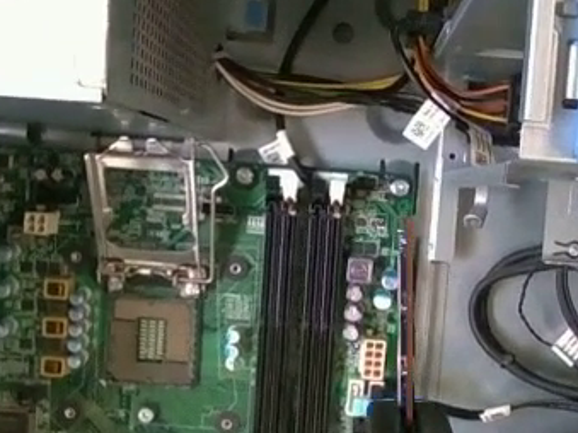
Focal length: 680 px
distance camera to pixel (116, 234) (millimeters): 326
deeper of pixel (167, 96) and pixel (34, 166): pixel (34, 166)
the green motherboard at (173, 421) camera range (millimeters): 328
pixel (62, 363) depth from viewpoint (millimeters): 324
